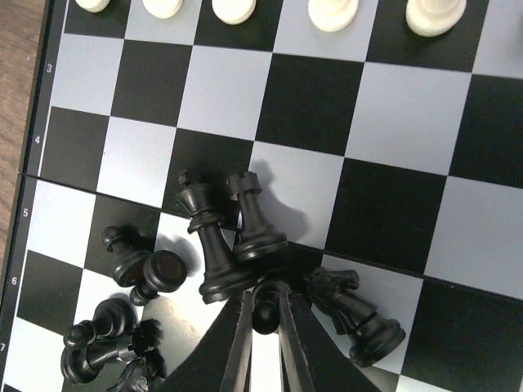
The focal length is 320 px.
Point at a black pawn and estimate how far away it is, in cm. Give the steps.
Position in the image: (164, 269)
Opposite edges: (150, 300), (174, 253)
Size in pixels = √((174 - 150)² + (300 - 253)²) = 53 px
Real size ≈ 2.0 cm
Distance = focal length · real size / size in pixels = 320 · 2.0 / 53 = 12.1 cm
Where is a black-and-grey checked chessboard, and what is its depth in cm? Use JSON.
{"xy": [378, 132], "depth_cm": 10.2}
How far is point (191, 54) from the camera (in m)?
0.119
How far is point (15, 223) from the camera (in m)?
0.143
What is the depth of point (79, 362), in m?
0.115
